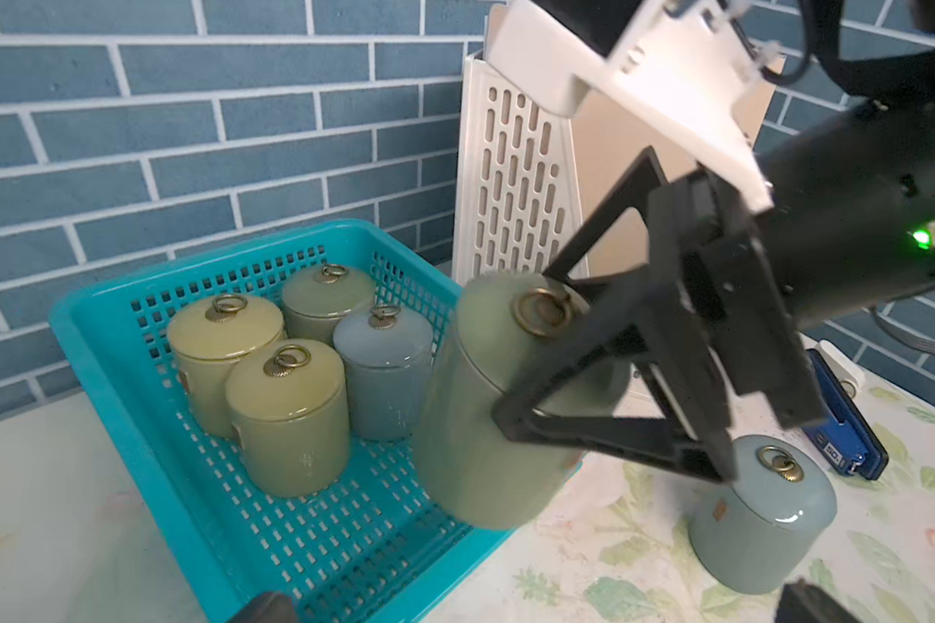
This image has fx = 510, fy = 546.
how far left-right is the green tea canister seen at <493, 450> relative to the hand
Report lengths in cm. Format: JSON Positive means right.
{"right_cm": -1.6}
